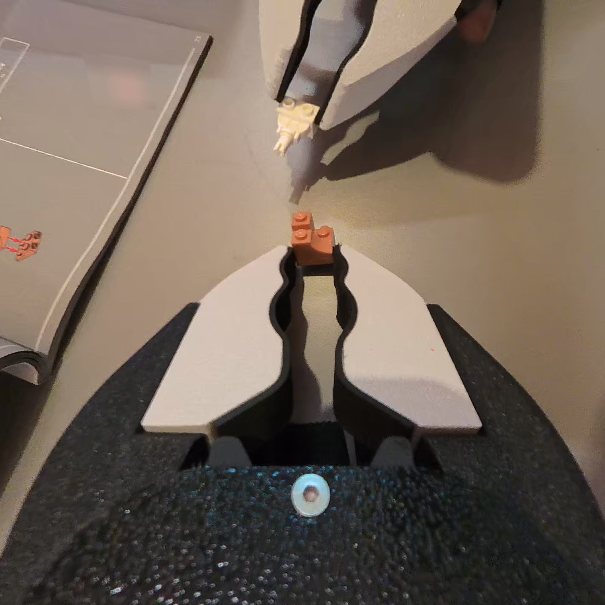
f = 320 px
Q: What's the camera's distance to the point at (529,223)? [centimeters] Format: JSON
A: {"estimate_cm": 14}
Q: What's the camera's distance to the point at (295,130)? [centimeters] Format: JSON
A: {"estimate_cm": 12}
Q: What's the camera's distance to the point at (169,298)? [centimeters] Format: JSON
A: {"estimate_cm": 15}
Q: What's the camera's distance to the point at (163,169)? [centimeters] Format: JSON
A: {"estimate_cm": 16}
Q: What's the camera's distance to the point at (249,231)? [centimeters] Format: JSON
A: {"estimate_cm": 15}
